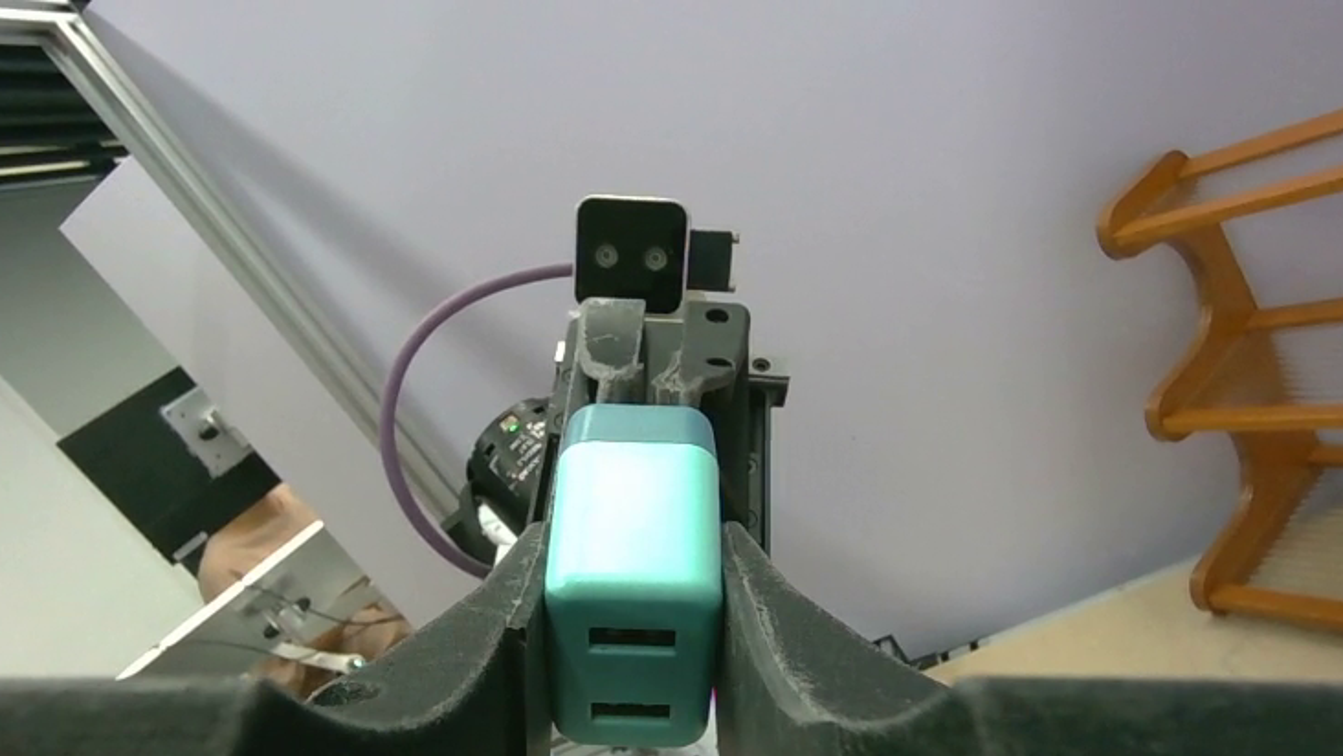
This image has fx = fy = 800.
<question>How long is the teal two-port plug at <632, 578>, measured along its longest visible side?</question>
<answer>Approx. 5.6 centimetres.</answer>
<question>How much jaw opening does the teal two-port plug at <632, 578> require?</question>
<answer>Approx. 2.5 centimetres.</answer>
<question>What's the depth to the teal two-port plug at <632, 578>?</question>
<answer>Approx. 11.2 centimetres.</answer>
